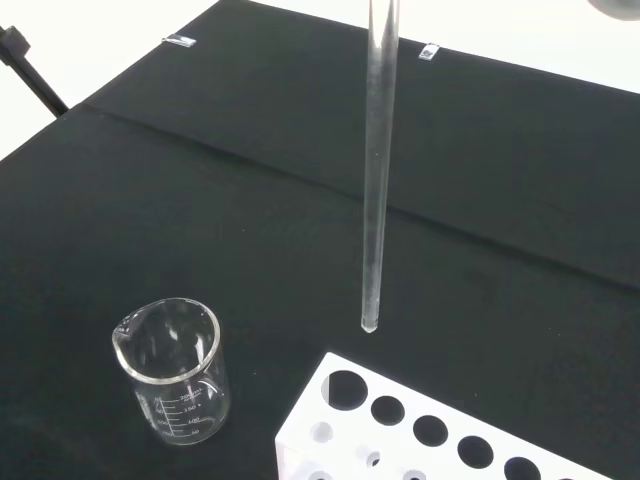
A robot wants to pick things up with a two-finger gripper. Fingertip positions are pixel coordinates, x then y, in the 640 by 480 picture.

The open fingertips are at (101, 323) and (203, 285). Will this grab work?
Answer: No

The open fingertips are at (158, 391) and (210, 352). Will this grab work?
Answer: No

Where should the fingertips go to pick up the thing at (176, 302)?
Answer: [[109, 384], [236, 341]]

